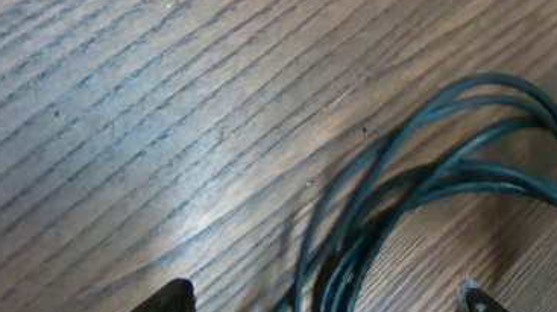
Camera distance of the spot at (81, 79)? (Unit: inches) About 6.6 inches.
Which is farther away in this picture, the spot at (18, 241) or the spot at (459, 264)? The spot at (459, 264).
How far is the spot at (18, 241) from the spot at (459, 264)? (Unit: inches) About 6.5 inches.
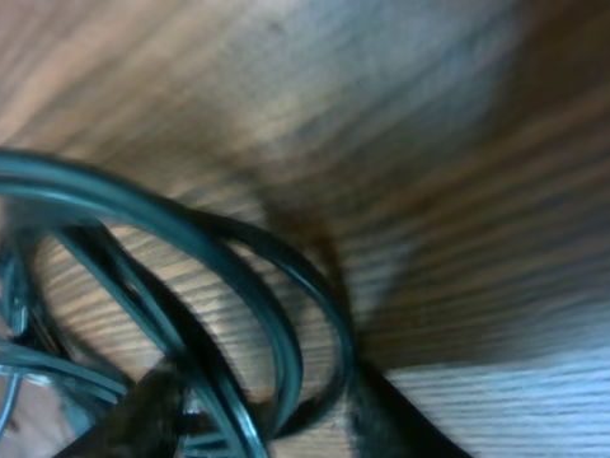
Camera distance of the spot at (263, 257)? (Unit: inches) About 3.6 inches.
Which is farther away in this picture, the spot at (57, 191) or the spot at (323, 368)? The spot at (323, 368).
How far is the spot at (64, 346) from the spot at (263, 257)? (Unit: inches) About 4.4 inches.
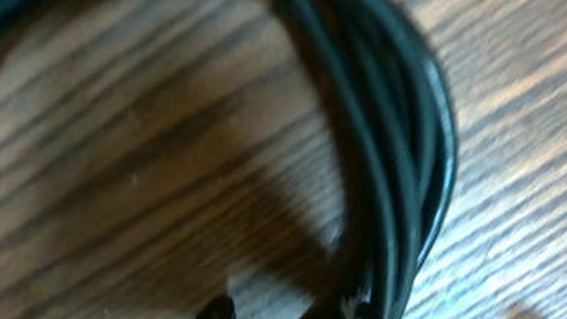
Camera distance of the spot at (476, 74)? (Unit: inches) About 3.7 inches.
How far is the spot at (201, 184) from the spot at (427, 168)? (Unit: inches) About 1.7 inches.
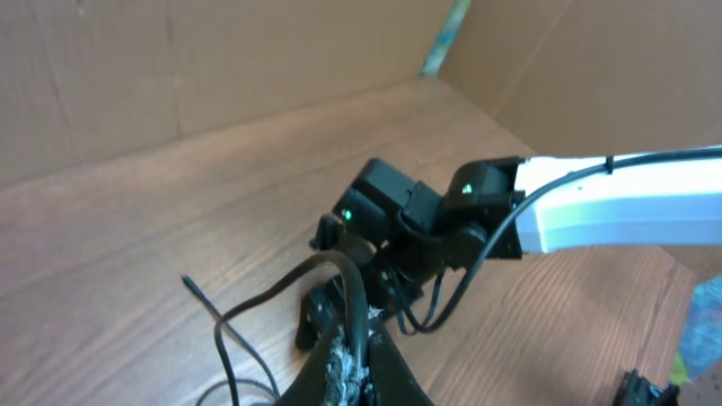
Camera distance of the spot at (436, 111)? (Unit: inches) About 37.0 inches.
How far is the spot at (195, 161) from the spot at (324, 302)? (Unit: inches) About 14.3 inches.
